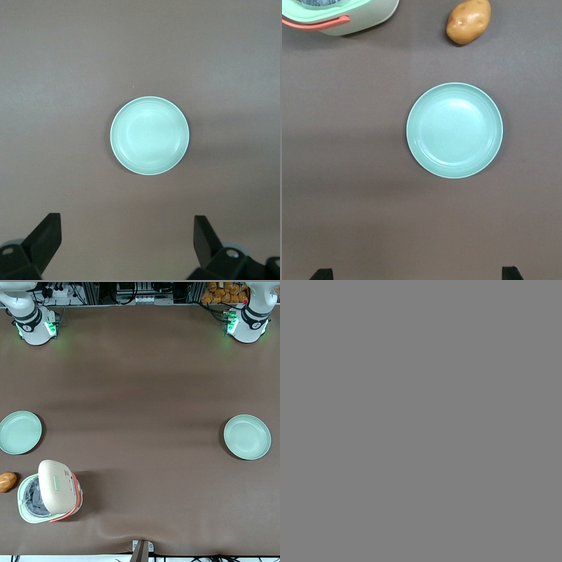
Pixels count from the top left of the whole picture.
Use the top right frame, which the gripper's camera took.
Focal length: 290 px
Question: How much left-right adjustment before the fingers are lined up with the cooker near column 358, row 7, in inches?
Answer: 4.5 inches to the left

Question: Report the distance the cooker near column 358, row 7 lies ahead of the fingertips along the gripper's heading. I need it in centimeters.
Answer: 30.7 centimeters

